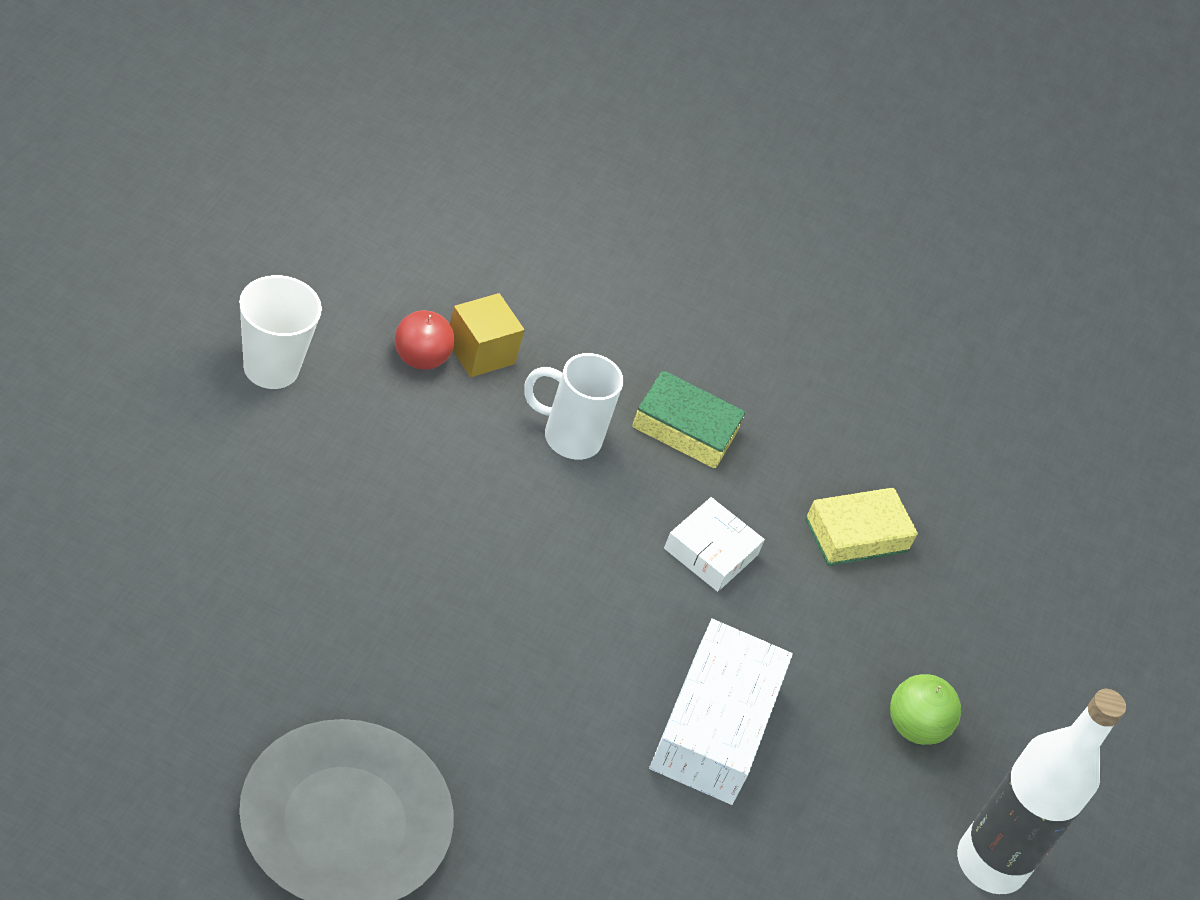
From where this photo was taken, how far away is the sponge @ (688,419), in m? Digits only.
Answer: 2.38
How far is the surface at (244,322) from where the picture was taken, in m? Digits only.
Answer: 2.25
how far away is the sponge @ (688,419) from the mug @ (578,404)
In m, please. Digits only.
Answer: 0.16
What's the depth to the plate @ (346,812), in m? Digits only.
Answer: 2.01
Which is the closer of the two, the surface at (596,347) or the surface at (443,680)?
Answer: surface at (443,680)
depth from camera for the cup @ (277,329)
In m, please. Digits only.
Answer: 2.34
Where along the depth axis is the mug @ (578,404), counting from the camera, in m? Digits only.
Answer: 2.29
